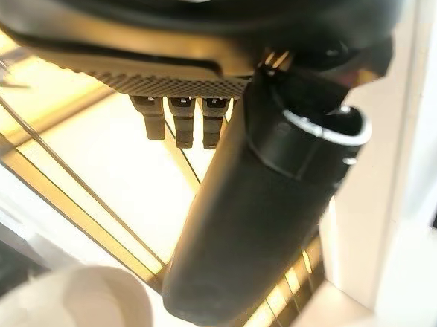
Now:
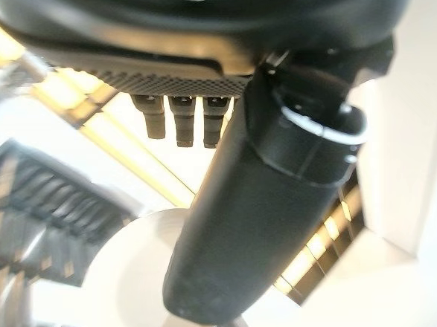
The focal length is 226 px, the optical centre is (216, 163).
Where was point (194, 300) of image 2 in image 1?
on the gripper
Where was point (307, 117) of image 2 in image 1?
on the gripper
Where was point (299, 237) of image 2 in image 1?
on the gripper
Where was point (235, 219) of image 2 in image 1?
on the gripper
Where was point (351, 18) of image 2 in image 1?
on the gripper
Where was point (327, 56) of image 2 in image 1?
on the gripper
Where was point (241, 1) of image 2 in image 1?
on the gripper
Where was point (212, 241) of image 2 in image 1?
on the gripper
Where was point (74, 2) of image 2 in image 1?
on the gripper
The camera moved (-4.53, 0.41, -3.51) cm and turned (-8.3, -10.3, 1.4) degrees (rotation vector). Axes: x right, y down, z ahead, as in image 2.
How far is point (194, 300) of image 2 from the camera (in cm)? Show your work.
Match in image 1: it moves with the camera, so can't triangulate
Depth by eye: about 8.1 cm
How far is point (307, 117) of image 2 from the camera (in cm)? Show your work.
Match in image 1: it moves with the camera, so can't triangulate
Depth by eye: about 5.0 cm
